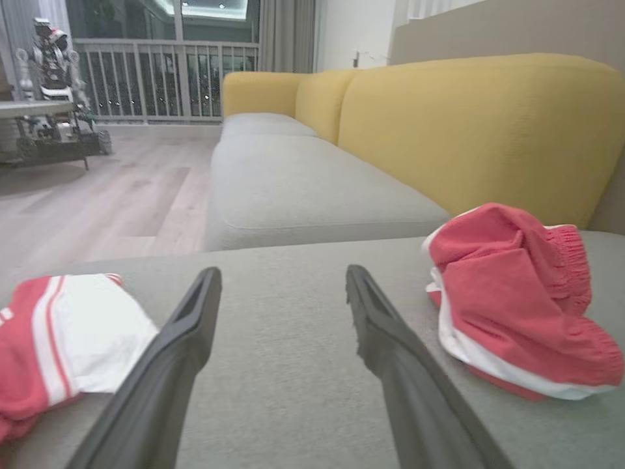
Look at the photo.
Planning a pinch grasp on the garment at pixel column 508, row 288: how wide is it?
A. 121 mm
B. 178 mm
A
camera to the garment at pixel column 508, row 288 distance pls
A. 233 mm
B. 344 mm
A
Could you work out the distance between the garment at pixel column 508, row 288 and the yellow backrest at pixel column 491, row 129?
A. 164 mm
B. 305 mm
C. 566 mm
C
